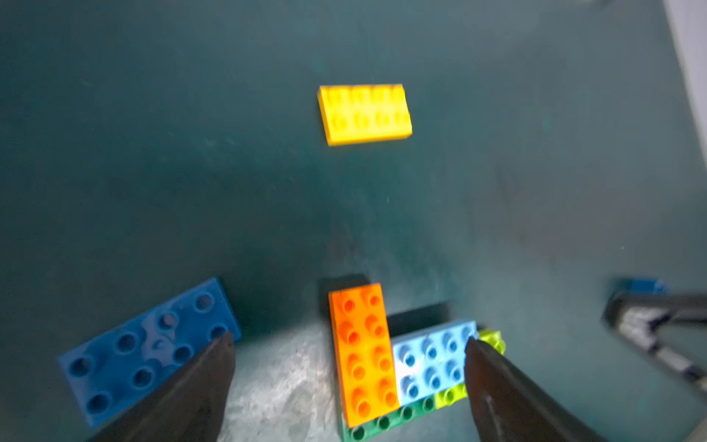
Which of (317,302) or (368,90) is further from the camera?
(368,90)

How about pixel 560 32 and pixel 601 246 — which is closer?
pixel 601 246

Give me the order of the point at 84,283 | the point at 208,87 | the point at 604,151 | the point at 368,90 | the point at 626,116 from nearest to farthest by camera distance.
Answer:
1. the point at 84,283
2. the point at 208,87
3. the point at 368,90
4. the point at 604,151
5. the point at 626,116

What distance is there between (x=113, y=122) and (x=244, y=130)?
61mm

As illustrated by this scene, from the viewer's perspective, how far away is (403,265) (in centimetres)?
17.1

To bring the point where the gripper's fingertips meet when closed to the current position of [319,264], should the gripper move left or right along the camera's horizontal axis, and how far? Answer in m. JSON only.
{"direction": "left", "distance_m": 0.020}

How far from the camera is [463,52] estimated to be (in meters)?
0.223

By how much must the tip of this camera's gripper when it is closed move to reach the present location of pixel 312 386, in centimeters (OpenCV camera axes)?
(-2.2, 4.2, 4.8)

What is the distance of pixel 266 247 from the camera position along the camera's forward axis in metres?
0.143

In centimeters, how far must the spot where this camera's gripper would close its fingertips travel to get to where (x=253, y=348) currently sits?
6.9

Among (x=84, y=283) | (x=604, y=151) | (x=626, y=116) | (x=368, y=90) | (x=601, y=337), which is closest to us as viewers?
(x=84, y=283)

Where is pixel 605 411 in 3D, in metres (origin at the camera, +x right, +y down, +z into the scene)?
(0.237, 0.169, 0.229)

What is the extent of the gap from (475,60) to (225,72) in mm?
211

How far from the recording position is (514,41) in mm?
253

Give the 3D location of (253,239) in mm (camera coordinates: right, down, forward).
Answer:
(-56, 12, 141)

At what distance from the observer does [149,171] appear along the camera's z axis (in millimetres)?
128

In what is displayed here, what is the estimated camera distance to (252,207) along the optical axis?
14.3 centimetres

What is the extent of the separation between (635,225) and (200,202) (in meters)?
0.444

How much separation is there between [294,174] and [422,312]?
0.122 m

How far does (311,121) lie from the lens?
0.162 m

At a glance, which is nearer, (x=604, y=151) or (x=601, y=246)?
(x=601, y=246)

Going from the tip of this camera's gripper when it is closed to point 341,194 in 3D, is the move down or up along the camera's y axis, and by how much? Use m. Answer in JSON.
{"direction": "up", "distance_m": 0.064}

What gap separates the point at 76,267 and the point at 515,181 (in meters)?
0.301

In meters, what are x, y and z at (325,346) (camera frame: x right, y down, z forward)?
(-0.015, 0.073, 0.148)

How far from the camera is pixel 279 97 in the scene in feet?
0.514

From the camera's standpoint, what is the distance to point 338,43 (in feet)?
0.582

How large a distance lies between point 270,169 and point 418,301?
0.419 feet
